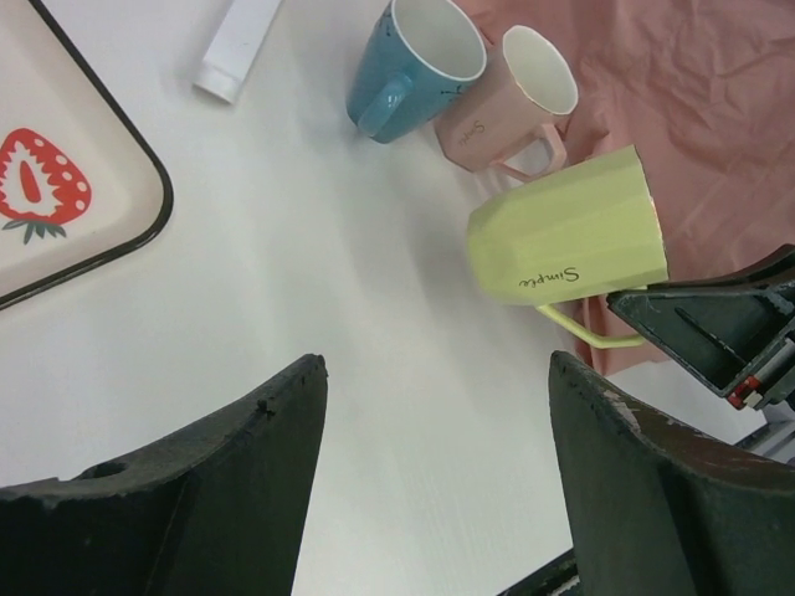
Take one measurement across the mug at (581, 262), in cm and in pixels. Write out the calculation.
Real size ~ 10.3 cm
Edge pixels: (488, 294), (661, 236)
Apparent size = sqrt((661 - 488)**2 + (294 - 236)**2) = 182 px
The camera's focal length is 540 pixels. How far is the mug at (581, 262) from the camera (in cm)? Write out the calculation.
Depth = focal length * real size / apparent size = 540 * 10.3 / 182 = 30.6 cm
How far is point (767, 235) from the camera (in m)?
0.46
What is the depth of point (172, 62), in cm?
36.9
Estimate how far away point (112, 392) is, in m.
0.28
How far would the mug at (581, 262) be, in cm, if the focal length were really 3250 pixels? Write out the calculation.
Depth = focal length * real size / apparent size = 3250 * 10.3 / 182 = 183.9 cm
